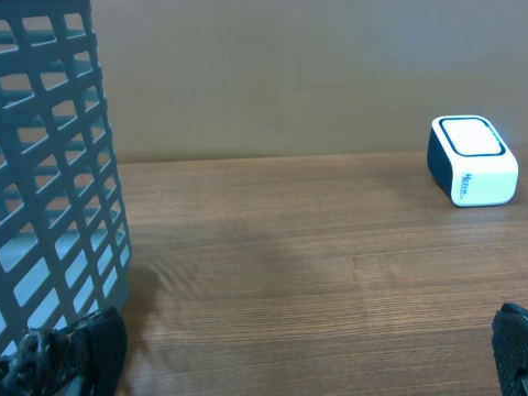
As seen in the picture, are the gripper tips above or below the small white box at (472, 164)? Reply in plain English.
In the picture, the gripper tips are below the small white box at (472, 164).

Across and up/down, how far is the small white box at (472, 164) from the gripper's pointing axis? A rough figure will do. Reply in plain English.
Aligning the claw with the small white box at (472, 164) in the gripper's own frame takes 20cm right and 9cm down.

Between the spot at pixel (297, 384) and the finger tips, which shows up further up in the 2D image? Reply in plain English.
In the 2D image, the finger tips appear further up.

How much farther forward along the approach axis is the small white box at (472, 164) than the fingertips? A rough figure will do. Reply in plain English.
For the fingertips to be even with the small white box at (472, 164), the arm must advance 35cm.

